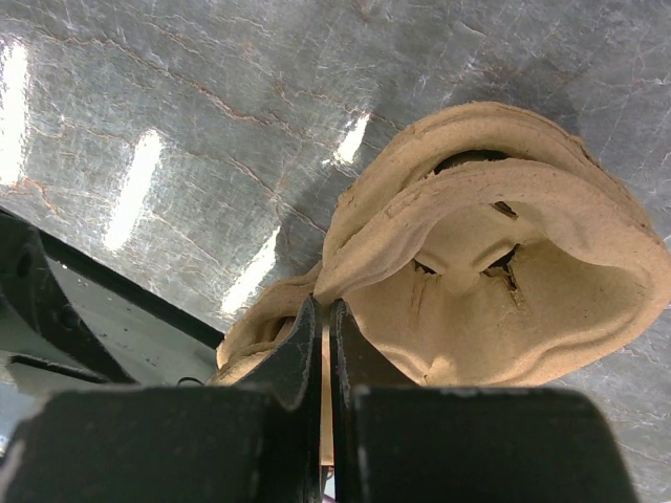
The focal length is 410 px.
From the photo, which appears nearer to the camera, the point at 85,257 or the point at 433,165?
the point at 433,165

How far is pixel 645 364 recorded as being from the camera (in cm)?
24.8

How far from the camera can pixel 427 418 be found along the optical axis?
0.107 ft

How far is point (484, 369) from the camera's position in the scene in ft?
0.547

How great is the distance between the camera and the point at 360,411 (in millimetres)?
35

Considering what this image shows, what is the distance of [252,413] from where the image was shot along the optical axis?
0.033 metres

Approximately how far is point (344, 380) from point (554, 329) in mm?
110

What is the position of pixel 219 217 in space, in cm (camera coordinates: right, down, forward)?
(-6.8, -2.1, 24.3)

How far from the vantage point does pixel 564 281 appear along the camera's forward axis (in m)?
0.155

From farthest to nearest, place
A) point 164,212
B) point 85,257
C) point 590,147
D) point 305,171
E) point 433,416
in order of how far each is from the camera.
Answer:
1. point 85,257
2. point 164,212
3. point 305,171
4. point 590,147
5. point 433,416

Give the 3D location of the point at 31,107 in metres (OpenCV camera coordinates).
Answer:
(-0.164, -0.079, 0.220)

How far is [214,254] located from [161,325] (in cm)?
10.6

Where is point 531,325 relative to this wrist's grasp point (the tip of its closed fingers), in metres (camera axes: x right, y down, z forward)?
(0.079, 0.008, 0.011)

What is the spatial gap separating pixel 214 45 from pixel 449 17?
10.0 cm

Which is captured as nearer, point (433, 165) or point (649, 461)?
point (433, 165)

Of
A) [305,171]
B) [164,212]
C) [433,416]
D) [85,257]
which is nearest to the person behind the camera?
[433,416]

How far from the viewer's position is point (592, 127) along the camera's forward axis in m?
0.170

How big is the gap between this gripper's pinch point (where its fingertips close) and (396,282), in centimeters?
4.1

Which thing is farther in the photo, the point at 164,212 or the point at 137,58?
the point at 164,212

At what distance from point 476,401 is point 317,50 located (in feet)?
0.562

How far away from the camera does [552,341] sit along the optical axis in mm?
153

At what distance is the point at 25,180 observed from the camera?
0.842 feet

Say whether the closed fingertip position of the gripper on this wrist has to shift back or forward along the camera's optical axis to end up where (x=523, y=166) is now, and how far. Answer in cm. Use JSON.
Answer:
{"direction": "back", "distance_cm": 3.8}

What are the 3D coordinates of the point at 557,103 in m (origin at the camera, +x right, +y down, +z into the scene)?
(0.092, -0.061, 0.167)

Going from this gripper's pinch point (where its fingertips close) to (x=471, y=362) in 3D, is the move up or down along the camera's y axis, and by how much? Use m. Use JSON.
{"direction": "down", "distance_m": 0.025}

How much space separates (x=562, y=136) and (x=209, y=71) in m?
0.150
